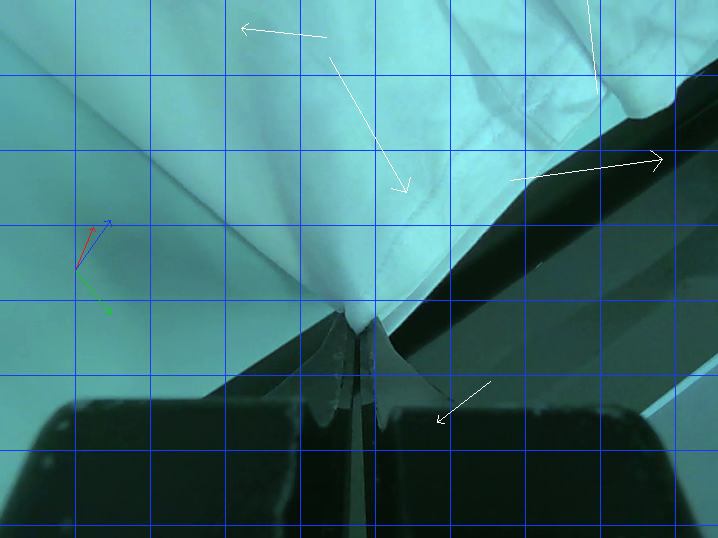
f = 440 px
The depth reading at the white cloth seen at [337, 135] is 139 millimeters.
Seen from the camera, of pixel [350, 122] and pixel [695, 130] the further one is pixel [695, 130].
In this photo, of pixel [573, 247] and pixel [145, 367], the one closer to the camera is pixel [145, 367].
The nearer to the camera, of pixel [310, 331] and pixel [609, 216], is pixel [310, 331].
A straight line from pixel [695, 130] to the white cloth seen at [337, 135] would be 167 millimeters long.
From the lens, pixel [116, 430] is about 33 millimeters away.
